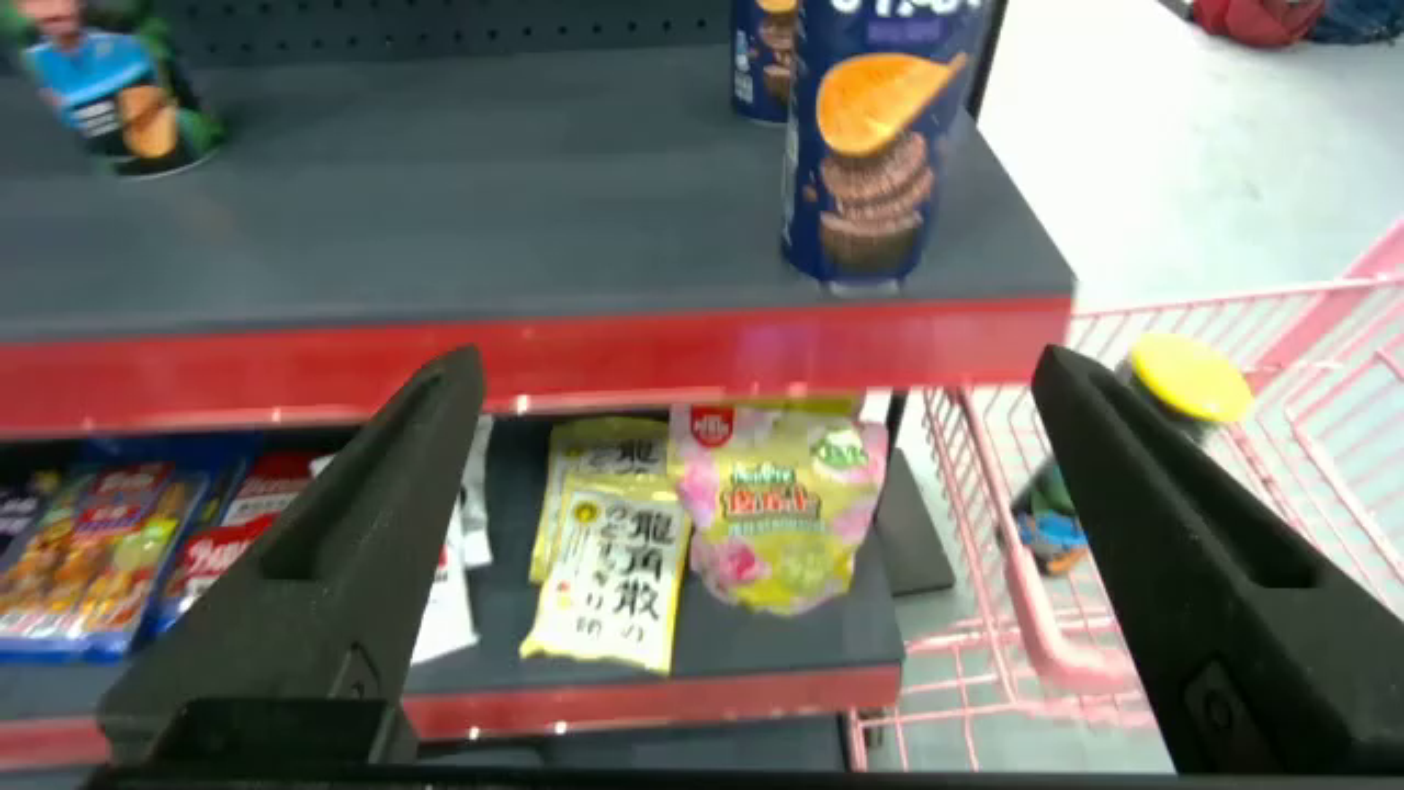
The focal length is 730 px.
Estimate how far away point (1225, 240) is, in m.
1.928
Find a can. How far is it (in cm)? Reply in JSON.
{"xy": [885, 53], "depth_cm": 23.9}
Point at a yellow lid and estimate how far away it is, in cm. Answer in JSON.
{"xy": [1187, 374], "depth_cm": 44.3}
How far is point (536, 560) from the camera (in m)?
0.683
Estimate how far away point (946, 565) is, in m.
1.207
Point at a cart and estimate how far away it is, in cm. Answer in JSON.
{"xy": [1065, 681], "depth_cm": 40.4}
